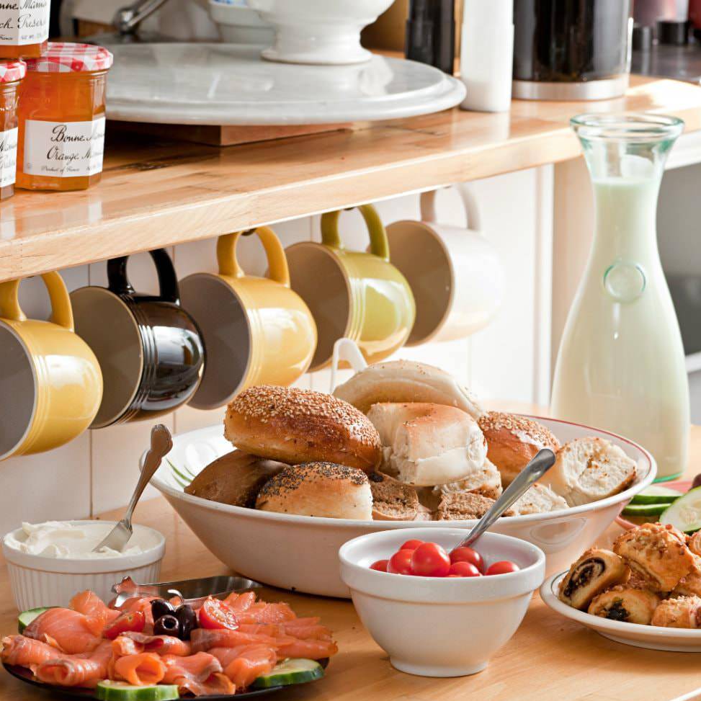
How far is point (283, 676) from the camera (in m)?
2.247
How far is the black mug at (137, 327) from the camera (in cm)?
256.1
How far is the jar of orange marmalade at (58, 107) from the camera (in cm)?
238.0
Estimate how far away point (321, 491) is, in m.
2.399
